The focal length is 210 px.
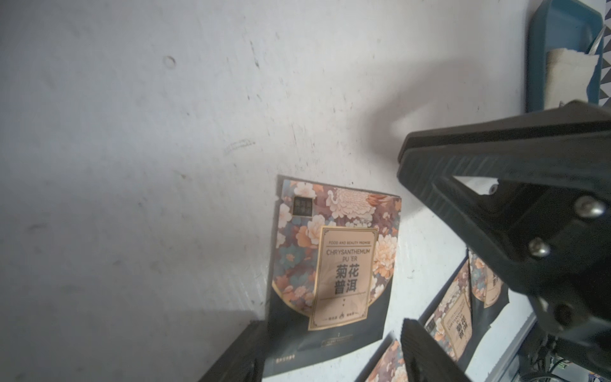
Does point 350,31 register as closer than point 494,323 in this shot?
Yes

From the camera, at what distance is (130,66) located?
0.068 m

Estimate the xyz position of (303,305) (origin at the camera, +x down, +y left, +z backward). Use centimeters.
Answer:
(5.0, 0.9, -10.9)

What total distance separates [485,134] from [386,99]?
55mm

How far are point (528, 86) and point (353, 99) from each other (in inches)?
9.00

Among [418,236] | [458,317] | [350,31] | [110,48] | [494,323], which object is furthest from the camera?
[494,323]

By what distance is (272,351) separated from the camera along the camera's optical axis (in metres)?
0.103

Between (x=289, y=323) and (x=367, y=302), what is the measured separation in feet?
0.166

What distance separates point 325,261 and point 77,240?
0.305 ft

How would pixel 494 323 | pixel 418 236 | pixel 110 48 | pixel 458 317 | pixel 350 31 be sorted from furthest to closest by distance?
pixel 494 323 → pixel 458 317 → pixel 418 236 → pixel 350 31 → pixel 110 48

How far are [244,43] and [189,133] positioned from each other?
4.0cm

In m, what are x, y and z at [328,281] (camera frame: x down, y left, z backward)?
(0.040, -0.004, -0.115)

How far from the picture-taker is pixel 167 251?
7.8 cm

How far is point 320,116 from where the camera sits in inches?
4.08

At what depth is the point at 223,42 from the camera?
81 millimetres

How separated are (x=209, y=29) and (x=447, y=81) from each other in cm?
15.0

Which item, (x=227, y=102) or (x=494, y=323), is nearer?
(x=227, y=102)

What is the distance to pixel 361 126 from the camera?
0.117 m

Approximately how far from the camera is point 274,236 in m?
0.098

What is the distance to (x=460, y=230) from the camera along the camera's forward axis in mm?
96

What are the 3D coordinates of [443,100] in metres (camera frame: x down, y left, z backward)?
(-0.067, -0.087, -0.151)

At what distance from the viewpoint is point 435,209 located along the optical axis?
97 millimetres

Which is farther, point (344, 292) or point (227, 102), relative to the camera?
point (344, 292)
